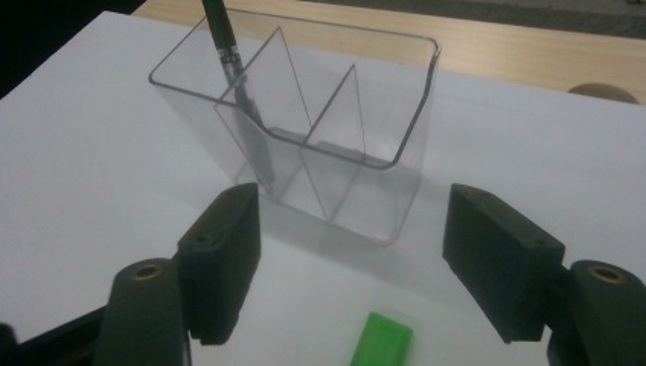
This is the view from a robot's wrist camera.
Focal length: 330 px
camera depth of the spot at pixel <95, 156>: 28.8 cm.
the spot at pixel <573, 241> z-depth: 18.6 cm.
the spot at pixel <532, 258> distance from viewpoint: 6.7 cm.
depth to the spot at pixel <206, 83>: 18.3 cm.
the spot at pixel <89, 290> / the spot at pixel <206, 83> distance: 16.3 cm.
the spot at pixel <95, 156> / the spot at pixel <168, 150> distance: 7.1 cm.
